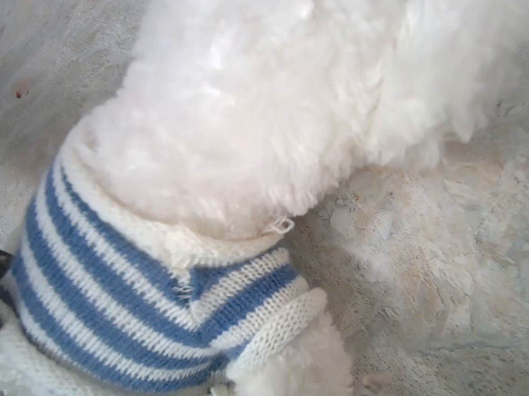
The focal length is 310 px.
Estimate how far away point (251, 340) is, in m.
0.10
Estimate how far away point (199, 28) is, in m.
0.10
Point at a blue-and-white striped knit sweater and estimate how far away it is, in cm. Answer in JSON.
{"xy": [150, 326], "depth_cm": 10.6}
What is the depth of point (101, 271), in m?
0.10
